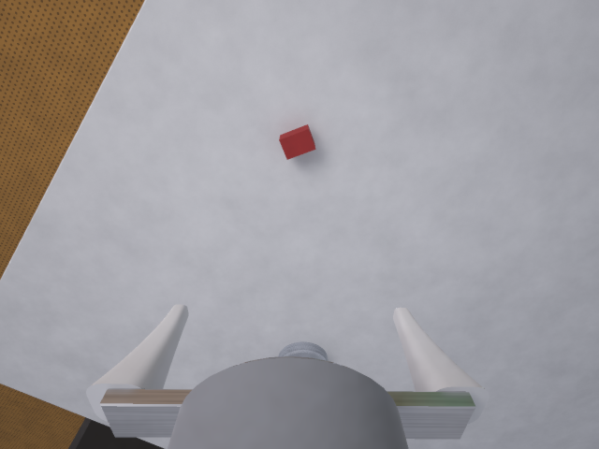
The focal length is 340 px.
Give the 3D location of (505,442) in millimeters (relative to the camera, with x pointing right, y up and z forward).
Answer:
(453, -480, 740)

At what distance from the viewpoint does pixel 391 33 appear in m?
0.357

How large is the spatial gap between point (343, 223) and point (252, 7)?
27.6 cm

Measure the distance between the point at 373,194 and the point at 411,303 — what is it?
209mm

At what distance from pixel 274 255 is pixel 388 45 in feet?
1.001

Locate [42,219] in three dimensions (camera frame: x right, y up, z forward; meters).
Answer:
(-0.356, 0.007, 0.467)

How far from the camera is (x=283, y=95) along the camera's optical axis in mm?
388

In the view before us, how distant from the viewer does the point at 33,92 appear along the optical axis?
95.5 cm

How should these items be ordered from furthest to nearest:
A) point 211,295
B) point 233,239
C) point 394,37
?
1. point 211,295
2. point 233,239
3. point 394,37

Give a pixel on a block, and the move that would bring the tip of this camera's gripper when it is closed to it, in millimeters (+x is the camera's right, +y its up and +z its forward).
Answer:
[297,142], offset (1, 136, 234)

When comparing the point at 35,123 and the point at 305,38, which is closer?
the point at 305,38

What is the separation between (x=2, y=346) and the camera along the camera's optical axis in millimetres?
592

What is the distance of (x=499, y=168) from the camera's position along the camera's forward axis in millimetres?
431

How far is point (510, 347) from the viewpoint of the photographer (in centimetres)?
59.2

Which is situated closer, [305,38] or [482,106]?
[305,38]

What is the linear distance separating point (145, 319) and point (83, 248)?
153 mm

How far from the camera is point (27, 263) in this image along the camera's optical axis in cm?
50.4

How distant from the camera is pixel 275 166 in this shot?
16.93 inches
